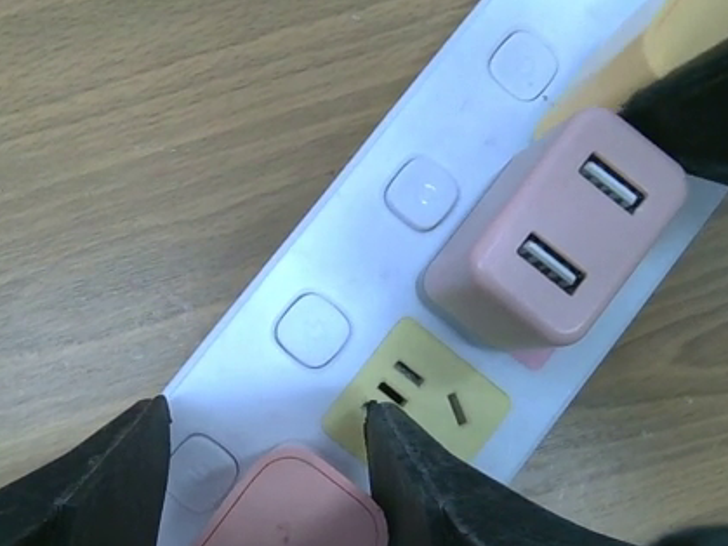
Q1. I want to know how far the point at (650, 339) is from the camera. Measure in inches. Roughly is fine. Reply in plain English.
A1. The distance from the camera to the point at (650, 339) is 8 inches.

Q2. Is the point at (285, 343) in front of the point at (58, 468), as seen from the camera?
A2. nope

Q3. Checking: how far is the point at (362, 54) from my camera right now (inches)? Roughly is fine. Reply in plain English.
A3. The depth at the point at (362, 54) is 8 inches.

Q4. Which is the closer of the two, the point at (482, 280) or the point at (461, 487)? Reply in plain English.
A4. Between the point at (482, 280) and the point at (461, 487), the one closer to the camera is the point at (461, 487).

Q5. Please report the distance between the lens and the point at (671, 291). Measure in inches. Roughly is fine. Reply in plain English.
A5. The point at (671, 291) lies at roughly 8 inches from the camera.

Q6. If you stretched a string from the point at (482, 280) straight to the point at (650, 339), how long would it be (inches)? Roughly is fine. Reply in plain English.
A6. The point at (650, 339) lies at a distance from the point at (482, 280) of about 4 inches.

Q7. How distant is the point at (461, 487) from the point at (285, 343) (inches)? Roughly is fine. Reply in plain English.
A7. Measured point to point, the point at (285, 343) and the point at (461, 487) are 3 inches apart.

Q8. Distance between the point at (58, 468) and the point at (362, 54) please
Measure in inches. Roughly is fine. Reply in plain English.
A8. The distance of the point at (58, 468) from the point at (362, 54) is about 6 inches.

